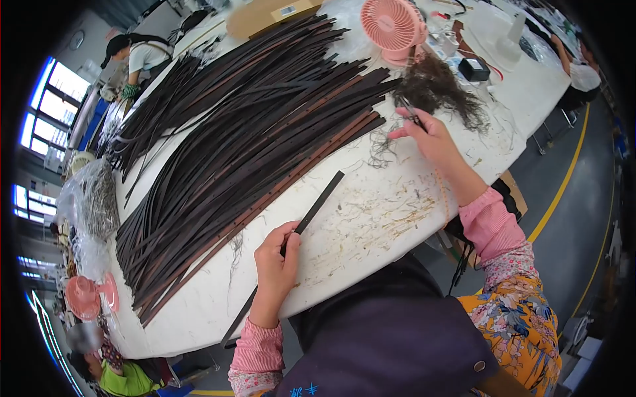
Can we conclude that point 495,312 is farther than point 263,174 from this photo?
No

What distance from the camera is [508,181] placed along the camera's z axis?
1.739 feet

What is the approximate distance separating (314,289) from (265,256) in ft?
0.366

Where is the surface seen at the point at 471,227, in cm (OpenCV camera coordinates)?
(24.9, 3.8, 28.6)

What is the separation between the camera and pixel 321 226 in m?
0.355

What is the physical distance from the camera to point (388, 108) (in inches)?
14.76

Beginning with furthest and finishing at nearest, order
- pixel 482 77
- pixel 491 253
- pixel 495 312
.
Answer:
pixel 482 77 > pixel 491 253 > pixel 495 312

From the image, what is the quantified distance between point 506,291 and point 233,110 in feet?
1.969

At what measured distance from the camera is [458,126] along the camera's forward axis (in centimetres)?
34.6

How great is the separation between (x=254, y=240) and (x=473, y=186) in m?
0.399

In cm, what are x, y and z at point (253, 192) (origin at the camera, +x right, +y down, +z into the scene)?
(-14.6, -2.6, 37.9)

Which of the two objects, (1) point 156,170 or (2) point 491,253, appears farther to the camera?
(1) point 156,170

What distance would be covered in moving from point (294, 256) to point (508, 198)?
2.287ft

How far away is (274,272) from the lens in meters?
0.282

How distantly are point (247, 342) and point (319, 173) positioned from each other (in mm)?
330

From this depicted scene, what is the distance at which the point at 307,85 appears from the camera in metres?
0.395

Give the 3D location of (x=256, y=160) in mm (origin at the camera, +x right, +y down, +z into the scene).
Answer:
(-142, -92, 383)

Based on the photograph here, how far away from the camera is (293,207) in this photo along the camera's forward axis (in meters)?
0.369

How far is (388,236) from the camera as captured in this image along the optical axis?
1.090 feet

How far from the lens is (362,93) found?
1.232 ft

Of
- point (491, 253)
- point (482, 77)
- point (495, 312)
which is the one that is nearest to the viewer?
point (495, 312)

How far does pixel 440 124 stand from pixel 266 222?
0.352 metres

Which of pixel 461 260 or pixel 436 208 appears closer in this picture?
pixel 436 208
